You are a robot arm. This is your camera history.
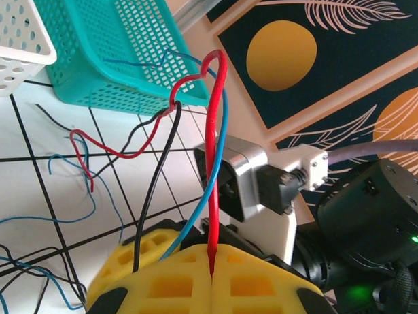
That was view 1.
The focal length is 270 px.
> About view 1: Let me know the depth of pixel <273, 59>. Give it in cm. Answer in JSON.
{"estimate_cm": 71.0}
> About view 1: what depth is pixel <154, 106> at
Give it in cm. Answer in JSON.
{"estimate_cm": 42.9}
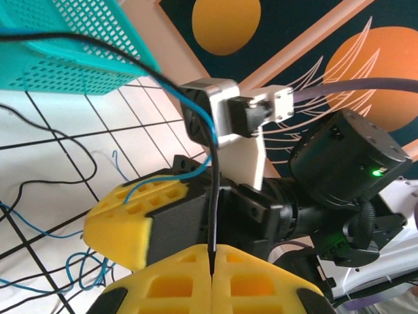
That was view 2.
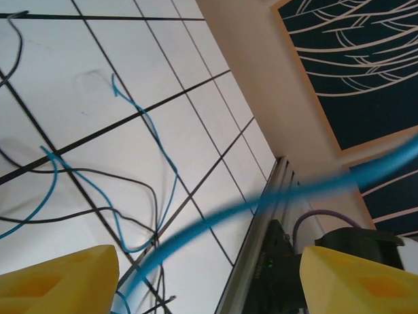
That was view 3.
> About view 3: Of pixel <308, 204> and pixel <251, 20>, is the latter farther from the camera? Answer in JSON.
{"estimate": false}
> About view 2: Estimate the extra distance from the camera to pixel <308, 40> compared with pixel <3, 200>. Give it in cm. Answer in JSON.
{"estimate_cm": 39.2}
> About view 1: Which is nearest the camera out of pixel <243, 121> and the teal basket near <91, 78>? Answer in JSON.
{"estimate": "teal basket near <91, 78>"}
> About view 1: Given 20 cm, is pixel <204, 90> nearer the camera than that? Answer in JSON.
{"estimate": false}
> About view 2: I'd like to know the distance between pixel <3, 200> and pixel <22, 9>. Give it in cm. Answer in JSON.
{"estimate_cm": 33.7}
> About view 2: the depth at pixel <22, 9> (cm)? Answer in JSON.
{"estimate_cm": 41.7}
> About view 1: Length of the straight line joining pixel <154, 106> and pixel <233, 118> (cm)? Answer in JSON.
{"estimate_cm": 37.2}
